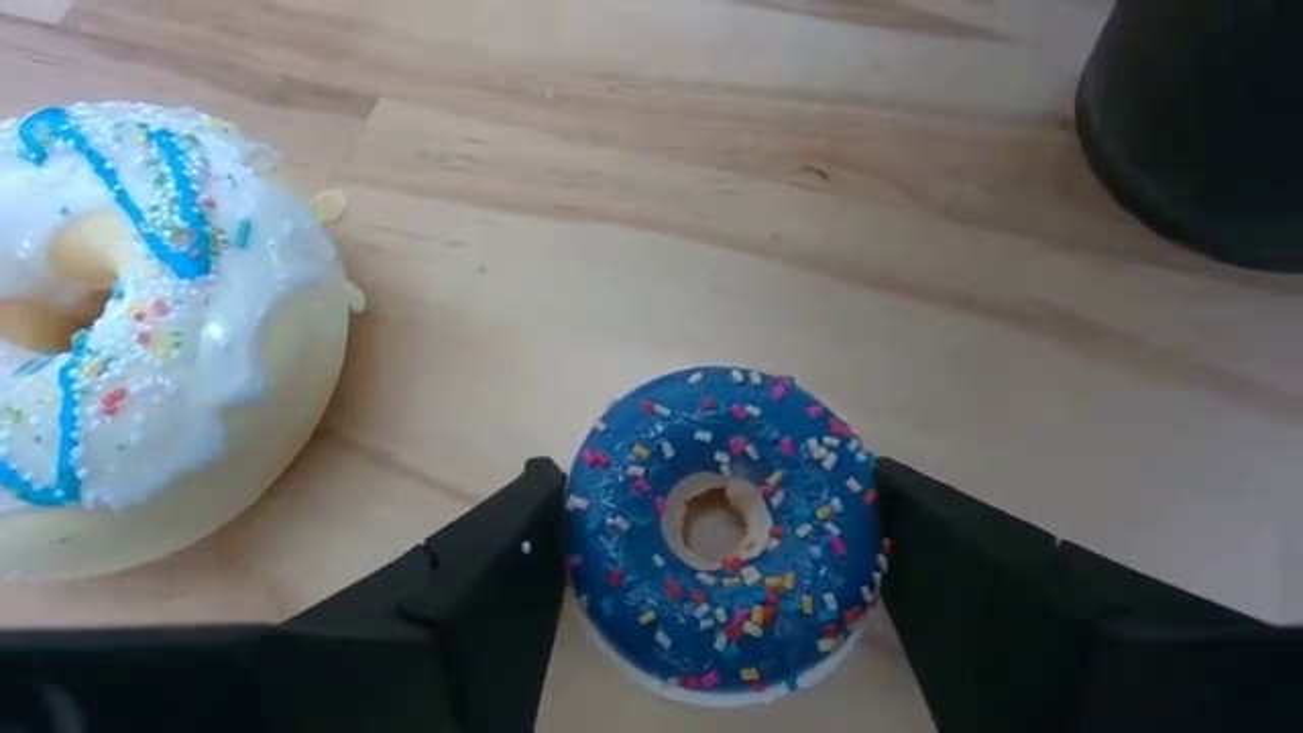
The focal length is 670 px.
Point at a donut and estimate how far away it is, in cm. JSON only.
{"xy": [725, 624], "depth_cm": 8.3}
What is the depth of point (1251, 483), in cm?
9.9
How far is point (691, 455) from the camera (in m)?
0.093
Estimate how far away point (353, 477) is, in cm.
11.1
